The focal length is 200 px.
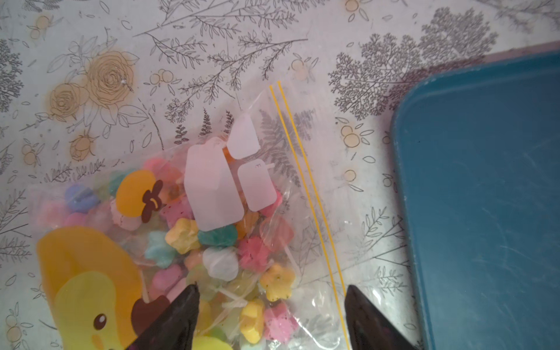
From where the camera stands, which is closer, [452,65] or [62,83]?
[452,65]

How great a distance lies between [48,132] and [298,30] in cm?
21.3

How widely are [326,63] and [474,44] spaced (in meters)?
0.103

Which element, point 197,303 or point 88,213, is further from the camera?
point 88,213

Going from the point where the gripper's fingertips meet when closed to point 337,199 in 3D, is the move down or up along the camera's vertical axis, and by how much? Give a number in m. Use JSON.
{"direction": "up", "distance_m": 0.038}

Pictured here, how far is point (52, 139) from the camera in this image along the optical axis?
15.8 cm

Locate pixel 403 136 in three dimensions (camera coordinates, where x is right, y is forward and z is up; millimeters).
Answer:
(89, 134, 28)

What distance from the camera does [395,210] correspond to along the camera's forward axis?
5.34 inches

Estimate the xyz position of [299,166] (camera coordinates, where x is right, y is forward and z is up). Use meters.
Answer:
(0.019, 0.142, 0.010)

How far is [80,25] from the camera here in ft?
0.527

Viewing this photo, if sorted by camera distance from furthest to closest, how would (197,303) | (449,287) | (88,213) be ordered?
1. (88,213)
2. (449,287)
3. (197,303)

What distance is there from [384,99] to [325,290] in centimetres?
13.3

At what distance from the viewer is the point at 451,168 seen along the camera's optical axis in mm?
129

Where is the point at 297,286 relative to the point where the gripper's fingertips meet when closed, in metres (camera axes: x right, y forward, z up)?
(0.017, 0.043, -0.019)

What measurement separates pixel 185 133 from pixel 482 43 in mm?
221

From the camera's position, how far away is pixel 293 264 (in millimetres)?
139

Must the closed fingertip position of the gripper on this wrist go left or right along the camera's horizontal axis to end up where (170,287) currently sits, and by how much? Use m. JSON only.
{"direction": "left", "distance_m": 0.065}

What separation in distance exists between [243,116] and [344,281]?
5.23 inches

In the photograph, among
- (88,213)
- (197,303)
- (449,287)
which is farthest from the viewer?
(88,213)

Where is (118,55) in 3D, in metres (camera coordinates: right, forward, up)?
(-0.124, 0.157, 0.095)

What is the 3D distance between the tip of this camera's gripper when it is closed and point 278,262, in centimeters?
4.4

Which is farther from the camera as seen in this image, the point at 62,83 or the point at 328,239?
the point at 62,83

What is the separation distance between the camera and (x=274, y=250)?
139 millimetres

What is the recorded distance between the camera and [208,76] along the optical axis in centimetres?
15.1

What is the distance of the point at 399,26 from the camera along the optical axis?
0.465 ft

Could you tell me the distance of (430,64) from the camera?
5.47 inches

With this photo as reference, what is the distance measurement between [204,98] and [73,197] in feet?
0.418
